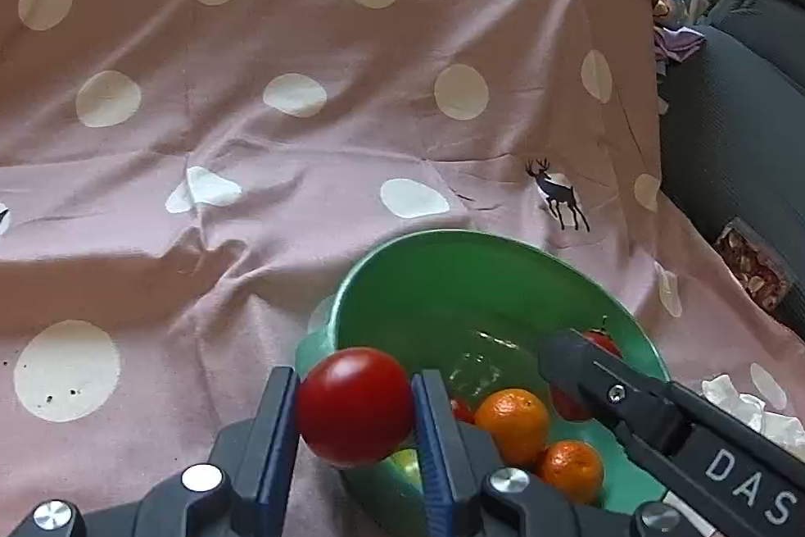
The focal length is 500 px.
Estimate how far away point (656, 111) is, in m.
0.613
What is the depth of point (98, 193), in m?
0.373
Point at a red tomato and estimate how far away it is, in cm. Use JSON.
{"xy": [353, 404], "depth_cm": 11.1}
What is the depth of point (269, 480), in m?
0.084
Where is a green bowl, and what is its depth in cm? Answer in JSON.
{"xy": [467, 304], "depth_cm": 33.9}
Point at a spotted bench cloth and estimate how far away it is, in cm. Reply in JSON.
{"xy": [48, 193], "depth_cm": 35.8}
